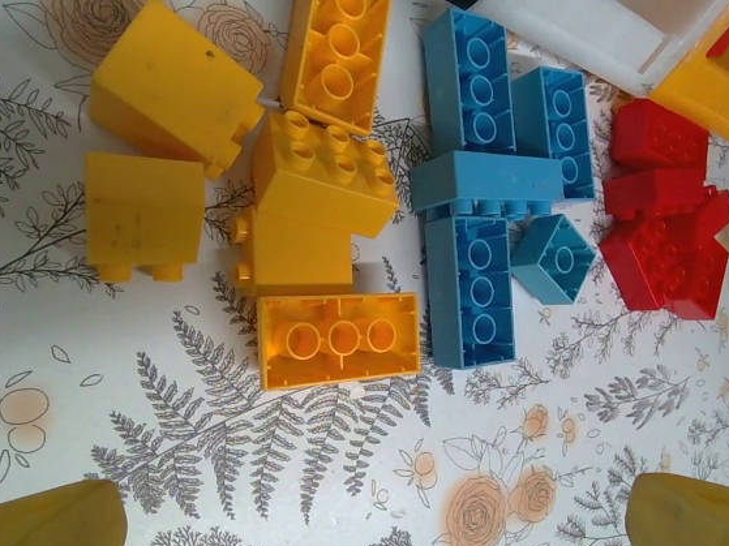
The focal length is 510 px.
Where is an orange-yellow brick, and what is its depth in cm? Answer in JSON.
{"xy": [318, 176], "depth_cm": 16.8}
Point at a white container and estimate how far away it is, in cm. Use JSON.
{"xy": [629, 42], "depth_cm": 24.4}
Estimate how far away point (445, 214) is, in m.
0.215
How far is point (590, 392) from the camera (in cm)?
28.7
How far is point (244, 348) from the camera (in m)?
0.188
